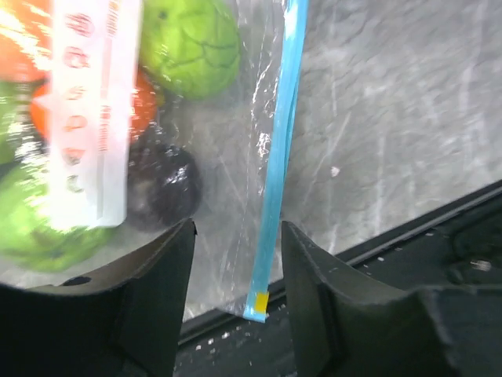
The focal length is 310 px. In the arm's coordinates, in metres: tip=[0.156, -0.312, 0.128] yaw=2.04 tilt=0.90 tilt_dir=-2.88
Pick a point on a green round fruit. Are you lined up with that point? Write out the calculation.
Green round fruit: pixel (190, 39)
Spot straight below the gripper: (210, 210)
Gap right in the picture ~ -0.021 m
Gap up in the picture ~ 0.109 m
Picture right, in the arm's axes = (cos(yaw), sin(yaw)) = (cos(2.04), sin(2.04)) = (-0.452, 0.892)
Picture up, in the arm's axes = (-sin(yaw), cos(yaw)) = (-0.892, -0.452)
Move = gap right * picture right + gap up * picture up = -0.021 * (-0.452, 0.892) + 0.109 * (-0.892, -0.452) = (-0.088, -0.068) m
New position = tip + move = (0.156, -0.312) + (-0.088, -0.068) = (0.068, -0.380) m
Distance to move = sqrt((-0.088)**2 + (-0.068)**2) = 0.111 m
Lined up (within 0.02 m)? 0.111 >= 0.02, so no
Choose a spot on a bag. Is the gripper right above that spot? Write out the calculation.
Bag: pixel (98, 86)
Spot straight below the gripper: (210, 210)
Gap right in the picture ~ -0.069 m
Gap up in the picture ~ 0.072 m
Picture right, in the arm's axes = (cos(yaw), sin(yaw)) = (cos(2.04), sin(2.04)) = (-0.452, 0.892)
Picture up, in the arm's axes = (-sin(yaw), cos(yaw)) = (-0.892, -0.452)
Move = gap right * picture right + gap up * picture up = -0.069 * (-0.452, 0.892) + 0.072 * (-0.892, -0.452) = (-0.033, -0.094) m
New position = tip + move = (0.156, -0.312) + (-0.033, -0.094) = (0.123, -0.406) m
Distance to move = sqrt((-0.033)**2 + (-0.094)**2) = 0.100 m
Lined up (within 0.02 m)? 0.100 >= 0.02, so no
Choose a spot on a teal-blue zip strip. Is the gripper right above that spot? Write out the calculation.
Teal-blue zip strip: pixel (295, 16)
Spot straight below the gripper: (210, 210)
Gap right in the picture ~ 0.047 m
Gap up in the picture ~ 0.132 m
Picture right, in the arm's axes = (cos(yaw), sin(yaw)) = (cos(2.04), sin(2.04)) = (-0.452, 0.892)
Picture up, in the arm's axes = (-sin(yaw), cos(yaw)) = (-0.892, -0.452)
Move = gap right * picture right + gap up * picture up = 0.047 * (-0.452, 0.892) + 0.132 * (-0.892, -0.452) = (-0.139, -0.018) m
New position = tip + move = (0.156, -0.312) + (-0.139, -0.018) = (0.017, -0.330) m
Distance to move = sqrt((-0.139)**2 + (-0.018)**2) = 0.140 m
Lined up (within 0.02 m)? 0.140 >= 0.02, so no
